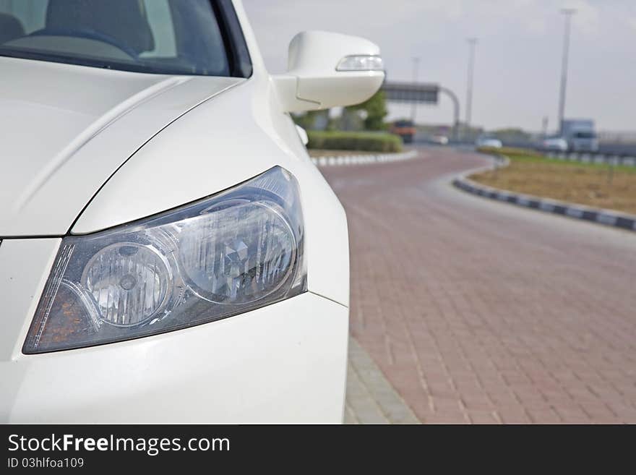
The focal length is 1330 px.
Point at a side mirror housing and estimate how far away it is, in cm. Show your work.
Position in the image: (329, 71)
Edge pixels: (274, 83), (381, 60)
Apparent size = √((381 - 274)² + (83 - 60)²) = 109 px
Physical size ≈ 23.5 cm
Distance = focal length × physical size / apparent size = 1330 × 23.5 / 109 = 286.7 cm
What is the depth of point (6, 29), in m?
2.892
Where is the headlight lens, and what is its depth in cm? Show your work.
Position in the image: (175, 269)
Edge pixels: (32, 323), (301, 223)
Apparent size = √((301 - 32)² + (323 - 223)²) = 287 px
Physical size ≈ 43.9 cm
Distance = focal length × physical size / apparent size = 1330 × 43.9 / 287 = 203.4 cm
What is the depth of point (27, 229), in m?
1.968
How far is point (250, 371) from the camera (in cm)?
201.5
